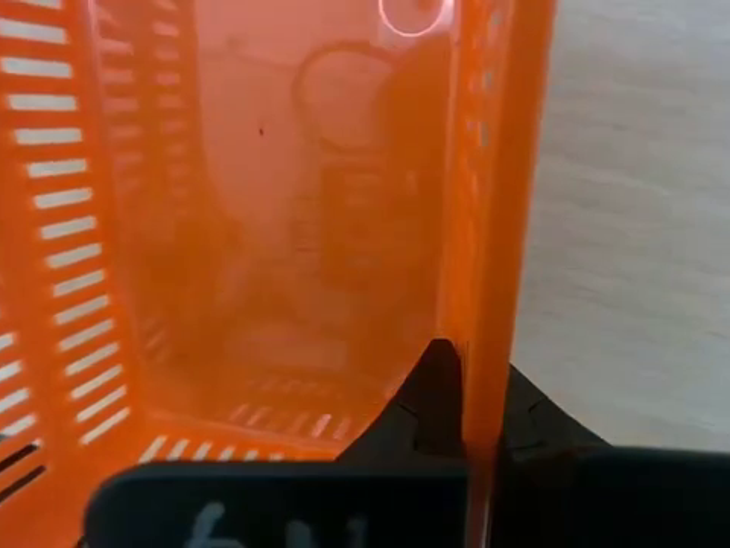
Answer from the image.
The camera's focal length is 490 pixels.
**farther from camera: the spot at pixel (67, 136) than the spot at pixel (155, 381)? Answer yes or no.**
No

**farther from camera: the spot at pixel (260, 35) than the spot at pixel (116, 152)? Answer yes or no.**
No

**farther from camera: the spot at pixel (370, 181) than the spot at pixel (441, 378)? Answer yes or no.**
Yes

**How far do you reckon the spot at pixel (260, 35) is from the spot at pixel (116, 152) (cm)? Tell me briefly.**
5.8 centimetres

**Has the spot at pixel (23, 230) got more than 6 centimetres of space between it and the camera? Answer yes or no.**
Yes

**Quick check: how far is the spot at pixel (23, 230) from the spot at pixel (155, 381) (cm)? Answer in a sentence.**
They're about 6.4 centimetres apart.

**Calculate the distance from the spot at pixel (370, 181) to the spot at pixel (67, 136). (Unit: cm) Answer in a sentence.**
It's about 8.7 centimetres.

